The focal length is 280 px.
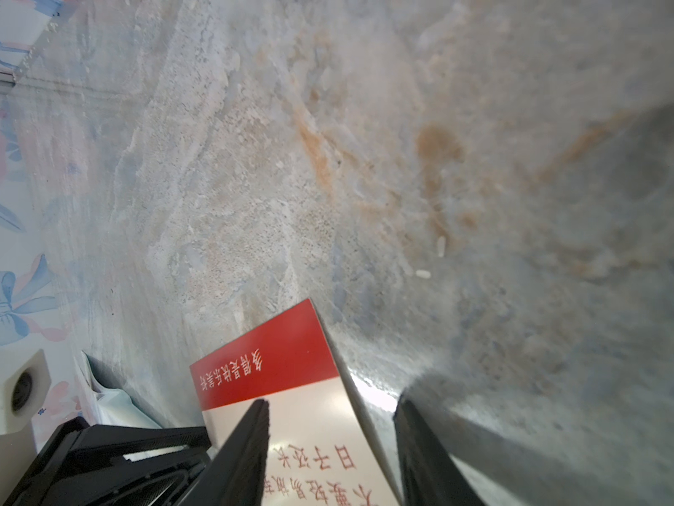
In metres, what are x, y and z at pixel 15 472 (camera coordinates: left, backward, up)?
(0.184, -0.161, -0.117)

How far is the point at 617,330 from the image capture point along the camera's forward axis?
64 mm

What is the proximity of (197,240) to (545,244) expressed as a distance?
0.170m

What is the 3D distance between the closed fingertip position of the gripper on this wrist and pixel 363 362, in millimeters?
21

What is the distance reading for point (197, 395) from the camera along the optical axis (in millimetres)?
208

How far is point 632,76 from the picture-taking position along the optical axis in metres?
0.057

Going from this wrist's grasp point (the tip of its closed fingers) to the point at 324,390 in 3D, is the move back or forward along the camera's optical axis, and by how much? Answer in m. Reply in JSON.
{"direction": "forward", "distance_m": 0.029}

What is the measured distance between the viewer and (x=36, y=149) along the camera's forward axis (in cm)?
40.5

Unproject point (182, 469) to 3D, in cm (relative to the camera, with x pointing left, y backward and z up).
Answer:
(9.8, -17.9, -12.8)

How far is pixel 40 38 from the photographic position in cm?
30.7

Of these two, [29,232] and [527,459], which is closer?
[527,459]

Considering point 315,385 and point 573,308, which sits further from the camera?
point 315,385

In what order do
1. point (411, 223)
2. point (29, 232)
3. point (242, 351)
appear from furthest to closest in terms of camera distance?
point (29, 232)
point (242, 351)
point (411, 223)

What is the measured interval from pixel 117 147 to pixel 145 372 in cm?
19.5

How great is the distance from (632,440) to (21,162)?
86.5cm

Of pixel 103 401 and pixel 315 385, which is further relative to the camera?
pixel 103 401

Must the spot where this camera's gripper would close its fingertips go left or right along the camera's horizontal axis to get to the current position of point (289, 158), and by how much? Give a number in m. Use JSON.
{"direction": "left", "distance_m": 0.020}

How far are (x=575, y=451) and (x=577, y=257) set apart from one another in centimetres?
4.7

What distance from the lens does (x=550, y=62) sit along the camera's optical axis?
0.208 feet

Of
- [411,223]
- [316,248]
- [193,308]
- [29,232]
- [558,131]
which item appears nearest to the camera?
[558,131]

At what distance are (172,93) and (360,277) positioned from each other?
0.483ft

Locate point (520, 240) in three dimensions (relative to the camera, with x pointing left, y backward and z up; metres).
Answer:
(-0.047, -0.072, 0.003)

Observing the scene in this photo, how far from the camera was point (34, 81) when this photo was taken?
13.81 inches

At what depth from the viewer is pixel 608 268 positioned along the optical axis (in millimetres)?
63

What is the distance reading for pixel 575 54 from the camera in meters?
0.061

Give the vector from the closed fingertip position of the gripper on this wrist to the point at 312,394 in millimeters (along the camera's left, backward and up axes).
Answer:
(12, -34, -9)

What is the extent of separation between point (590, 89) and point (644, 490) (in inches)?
3.40
